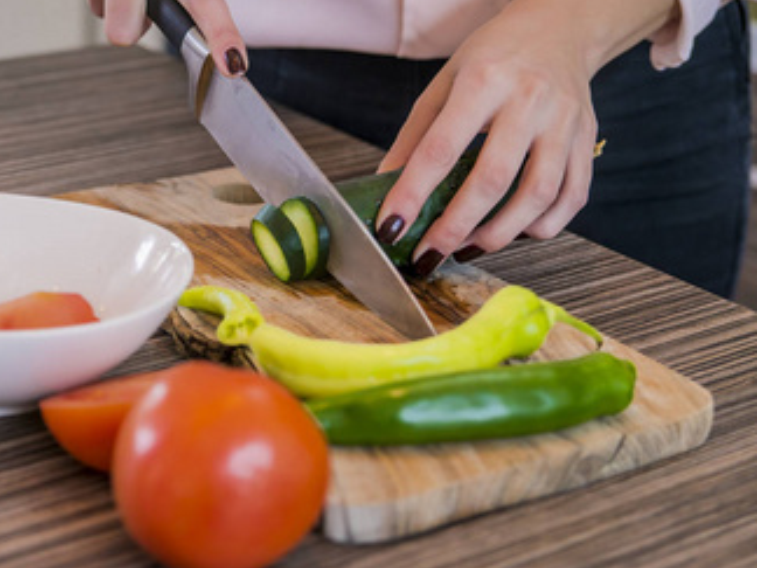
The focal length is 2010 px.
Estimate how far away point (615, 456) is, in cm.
85.3
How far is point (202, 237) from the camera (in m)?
1.056
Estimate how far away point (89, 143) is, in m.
1.214
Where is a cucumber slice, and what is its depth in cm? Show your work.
Position in the image: (309, 232)
Endpoints: (297, 197), (323, 274)
Size in pixels = sqrt((323 - 297)**2 + (274 - 197)**2) = 81 px
True size ~ 4.0 cm
Distance from the camera = focal length * true size / size in pixels = 2010 * 4.0 / 81 = 99.3 cm
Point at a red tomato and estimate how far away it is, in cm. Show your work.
Position in the image: (218, 470)
Endpoints: (132, 410), (304, 534)
Size in pixels = sqrt((304 - 132)**2 + (534 - 410)**2) = 212 px
True size ~ 8.0 cm
Distance from the camera = focal length * true size / size in pixels = 2010 * 8.0 / 212 = 75.8 cm
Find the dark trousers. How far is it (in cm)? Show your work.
Position in the image: (641, 129)
Endpoints: (253, 64), (744, 171)
Size in pixels = sqrt((744 - 253)**2 + (171 - 64)**2) = 503 px
True size ~ 31.2 cm
Distance from the camera = focal length * true size / size in pixels = 2010 * 31.2 / 503 = 124.7 cm
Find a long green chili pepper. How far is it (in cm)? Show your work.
Position in the image: (386, 361)
Endpoints: (181, 305), (596, 337)
Size in pixels = sqrt((596 - 181)**2 + (337 - 305)**2) = 416 px
True size ~ 18.3 cm
Distance from the camera = focal length * true size / size in pixels = 2010 * 18.3 / 416 = 88.4 cm
